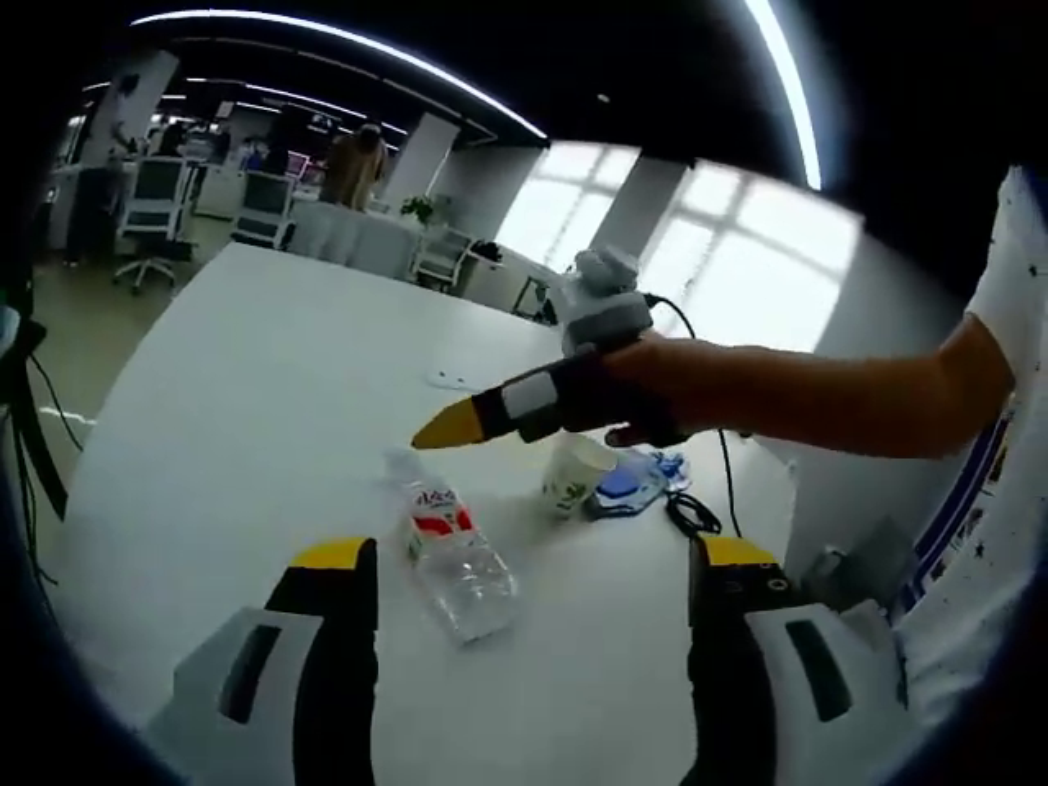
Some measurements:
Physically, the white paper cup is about 4 in in length.
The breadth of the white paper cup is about 2 in.
